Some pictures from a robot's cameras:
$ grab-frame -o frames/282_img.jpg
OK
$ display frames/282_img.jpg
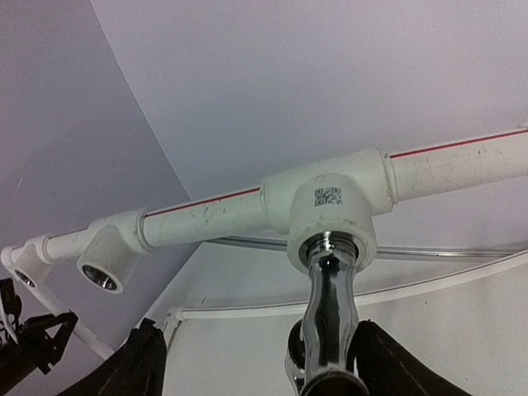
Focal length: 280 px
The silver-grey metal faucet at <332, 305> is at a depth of 8.6 cm.
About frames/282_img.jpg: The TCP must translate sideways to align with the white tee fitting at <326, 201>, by 2.6 cm to the right.
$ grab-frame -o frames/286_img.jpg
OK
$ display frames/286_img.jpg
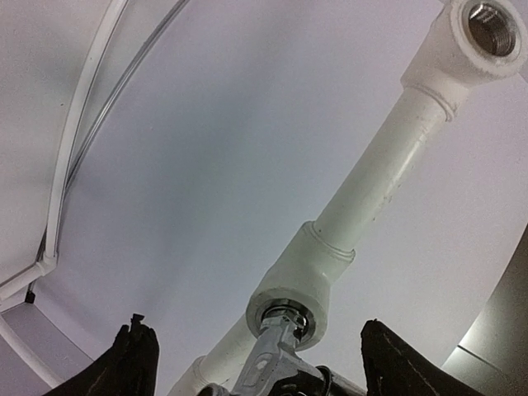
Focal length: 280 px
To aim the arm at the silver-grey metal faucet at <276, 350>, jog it 0.4 cm to the right and 0.2 cm down.
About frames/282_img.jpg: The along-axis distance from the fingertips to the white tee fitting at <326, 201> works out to 4.3 cm.
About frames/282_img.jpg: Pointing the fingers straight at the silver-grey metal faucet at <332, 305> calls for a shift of 2.2 cm to the right and 1.8 cm up.
